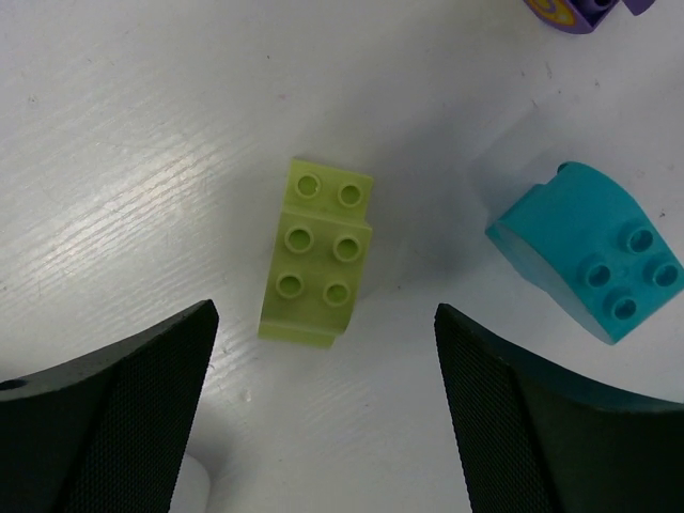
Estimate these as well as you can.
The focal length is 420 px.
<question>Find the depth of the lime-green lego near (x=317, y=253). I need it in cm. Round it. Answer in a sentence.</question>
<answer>From the lens, the lime-green lego near (x=317, y=253) is about 14 centimeters away.</answer>
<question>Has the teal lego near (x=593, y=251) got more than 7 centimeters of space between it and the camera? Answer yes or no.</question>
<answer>Yes</answer>
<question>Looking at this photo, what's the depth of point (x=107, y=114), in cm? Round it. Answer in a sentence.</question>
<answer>Point (x=107, y=114) lies at roughly 15 centimeters from the camera.</answer>
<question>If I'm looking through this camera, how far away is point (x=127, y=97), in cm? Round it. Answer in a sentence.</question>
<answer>The camera is separated from point (x=127, y=97) by 15 centimeters.</answer>
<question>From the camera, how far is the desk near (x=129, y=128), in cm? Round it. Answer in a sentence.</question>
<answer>The desk near (x=129, y=128) sits 16 centimeters from the camera.</answer>
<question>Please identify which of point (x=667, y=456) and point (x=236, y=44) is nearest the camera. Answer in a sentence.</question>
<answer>Of the two, point (x=667, y=456) and point (x=236, y=44), the one nearest the camera is point (x=667, y=456).</answer>
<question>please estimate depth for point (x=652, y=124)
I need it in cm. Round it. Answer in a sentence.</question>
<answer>Point (x=652, y=124) has a depth from the camera of 18 centimeters.</answer>
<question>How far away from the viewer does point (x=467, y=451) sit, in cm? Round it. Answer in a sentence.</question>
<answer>The distance from the camera to point (x=467, y=451) is 11 centimeters.</answer>
